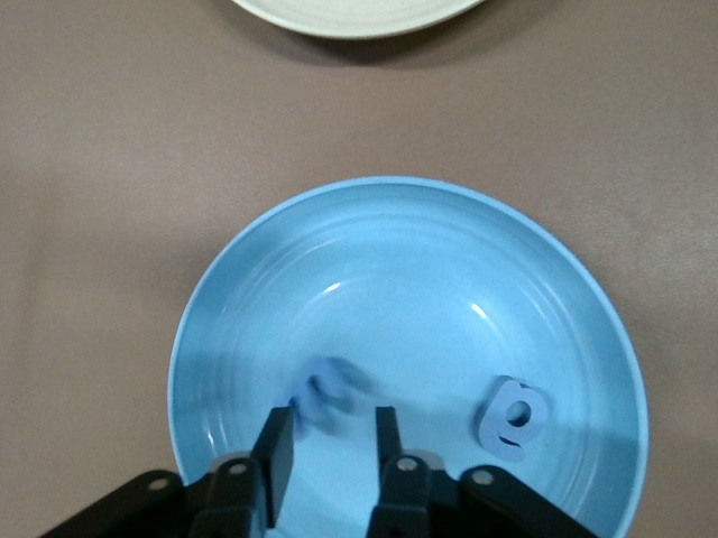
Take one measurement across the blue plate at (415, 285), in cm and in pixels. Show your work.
True span ≈ 19.1 cm
Edge pixels: (171, 358), (634, 356)
Span in pixels = √((634 − 171)² + (358 − 356)²) = 463 px
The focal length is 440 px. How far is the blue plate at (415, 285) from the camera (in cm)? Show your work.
Depth = focal length × true span ÷ span in pixels = 440 × 19.1 ÷ 463 = 18.2 cm
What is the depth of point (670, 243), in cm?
17.6
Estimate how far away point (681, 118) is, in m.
0.174
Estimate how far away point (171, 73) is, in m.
0.220
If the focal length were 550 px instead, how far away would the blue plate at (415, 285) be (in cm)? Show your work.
Depth = focal length × true span ÷ span in pixels = 550 × 19.1 ÷ 463 = 22.7 cm
